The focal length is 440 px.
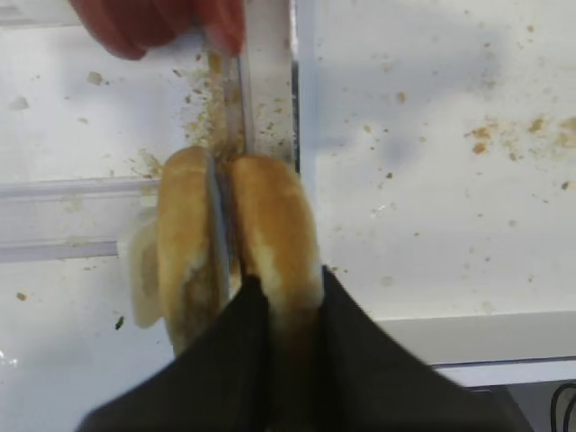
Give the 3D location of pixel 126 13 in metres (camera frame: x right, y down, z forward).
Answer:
(-0.048, -0.053, 0.130)

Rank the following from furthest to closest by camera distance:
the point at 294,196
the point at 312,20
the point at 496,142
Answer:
the point at 496,142 > the point at 312,20 > the point at 294,196

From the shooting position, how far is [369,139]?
19.3 cm

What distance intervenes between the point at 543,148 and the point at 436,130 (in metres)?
0.05

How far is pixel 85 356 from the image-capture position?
23.1 cm

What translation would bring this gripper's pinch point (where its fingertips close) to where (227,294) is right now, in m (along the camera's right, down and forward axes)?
(-0.021, 0.004, 0.021)

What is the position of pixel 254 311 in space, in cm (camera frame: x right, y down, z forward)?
(-0.7, 2.4, 9.0)

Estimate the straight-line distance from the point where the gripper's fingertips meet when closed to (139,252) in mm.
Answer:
56

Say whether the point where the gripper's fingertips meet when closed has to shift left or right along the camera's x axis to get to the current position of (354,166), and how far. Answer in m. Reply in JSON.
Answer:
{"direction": "right", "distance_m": 0.028}

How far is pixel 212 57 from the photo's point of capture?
0.594ft

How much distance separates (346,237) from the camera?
0.688 feet

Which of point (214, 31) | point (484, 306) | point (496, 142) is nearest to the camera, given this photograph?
point (214, 31)

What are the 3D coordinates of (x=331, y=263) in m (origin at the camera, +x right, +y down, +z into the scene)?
(0.021, 0.033, 0.214)

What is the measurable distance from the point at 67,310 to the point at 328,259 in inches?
5.20

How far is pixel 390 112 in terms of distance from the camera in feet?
0.62

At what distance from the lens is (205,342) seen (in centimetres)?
7.9

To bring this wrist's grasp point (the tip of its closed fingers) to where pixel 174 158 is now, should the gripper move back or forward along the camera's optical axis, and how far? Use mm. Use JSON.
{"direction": "forward", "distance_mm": 22}

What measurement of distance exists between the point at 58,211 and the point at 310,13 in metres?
0.14

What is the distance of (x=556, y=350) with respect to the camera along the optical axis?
0.706ft

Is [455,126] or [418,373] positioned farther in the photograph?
[455,126]

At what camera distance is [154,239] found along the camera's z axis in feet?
0.49

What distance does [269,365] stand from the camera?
0.09m

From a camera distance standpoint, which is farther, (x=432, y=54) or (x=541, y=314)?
(x=541, y=314)

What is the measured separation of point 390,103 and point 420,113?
14mm

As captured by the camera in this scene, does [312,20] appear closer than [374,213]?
Yes

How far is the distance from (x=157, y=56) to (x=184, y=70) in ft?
0.04
